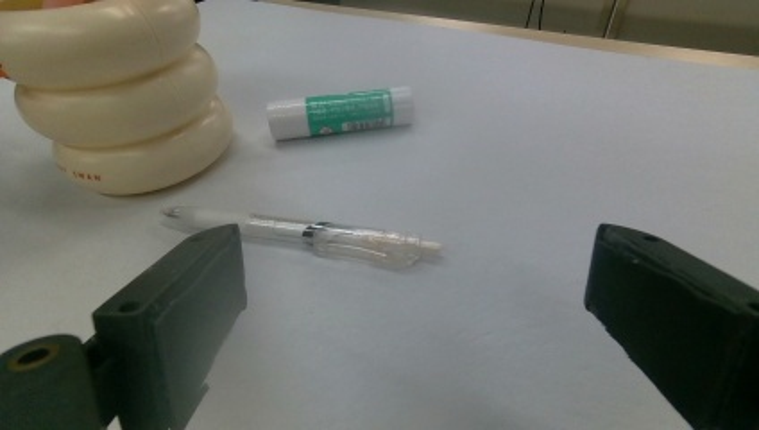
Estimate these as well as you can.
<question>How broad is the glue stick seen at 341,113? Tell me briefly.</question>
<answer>About 25 mm across.</answer>
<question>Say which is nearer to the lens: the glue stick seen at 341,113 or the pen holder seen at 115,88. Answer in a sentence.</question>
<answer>That's the pen holder.</answer>
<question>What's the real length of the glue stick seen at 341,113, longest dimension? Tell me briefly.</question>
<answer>About 94 mm, I think.</answer>
